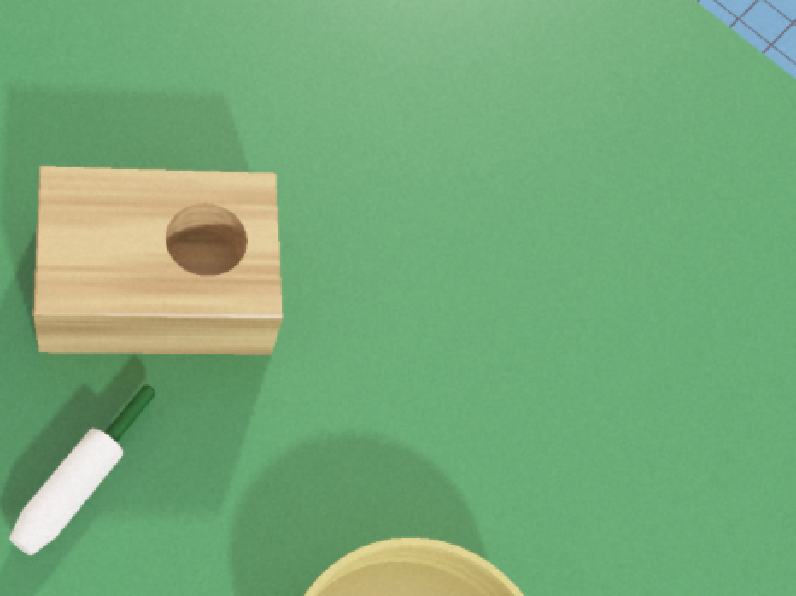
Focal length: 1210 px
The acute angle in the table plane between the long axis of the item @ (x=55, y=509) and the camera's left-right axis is 58 degrees.
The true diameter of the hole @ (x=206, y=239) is 2.1cm.
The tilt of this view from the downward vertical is 29 degrees.
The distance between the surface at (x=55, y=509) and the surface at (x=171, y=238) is 7.8cm.
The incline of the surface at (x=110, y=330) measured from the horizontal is 90 degrees.
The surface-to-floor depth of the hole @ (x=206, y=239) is 1.6cm.
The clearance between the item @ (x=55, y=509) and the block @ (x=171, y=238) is 1.1cm.
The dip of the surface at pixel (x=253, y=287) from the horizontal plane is 0 degrees.
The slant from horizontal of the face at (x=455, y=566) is 88 degrees.
